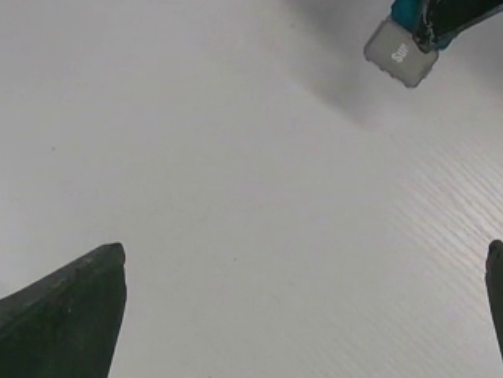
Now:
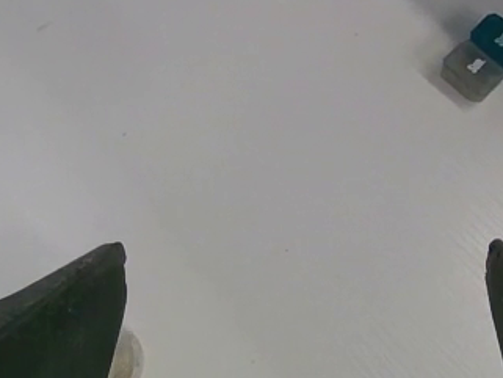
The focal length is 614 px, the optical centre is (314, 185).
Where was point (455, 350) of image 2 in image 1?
[411, 346]
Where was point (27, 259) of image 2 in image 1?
out of view
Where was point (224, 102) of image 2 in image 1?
[158, 104]
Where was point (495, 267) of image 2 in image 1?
on the gripper
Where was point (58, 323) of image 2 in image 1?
on the gripper
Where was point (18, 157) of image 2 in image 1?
out of view
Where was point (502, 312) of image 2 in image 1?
on the gripper
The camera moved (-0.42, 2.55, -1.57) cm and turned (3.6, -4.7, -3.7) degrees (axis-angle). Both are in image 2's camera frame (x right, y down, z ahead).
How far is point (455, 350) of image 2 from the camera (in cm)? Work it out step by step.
Same point in image 1: (411, 346)
Lens distortion: small
Corrected for the turn = (411, 346) rotated by (-3.6, 4.7, 3.7) degrees = (453, 399)
Disparity in y = 399 - 350 = 49 px
Pixels from centre = 399 - 185 = 214 px
Depth = (focal length × move down - pixels from centre × move ahead) / disparity = (614 × 2.55 - 214 × (-1.57)) / 49 = (1565.7 - (-335.98)) / 49 = 1901.68 / 49 = 38.8 cm
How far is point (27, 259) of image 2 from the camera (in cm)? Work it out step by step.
Same point in image 1: out of view, so can't triangulate
Depth ≈ 41.9 cm
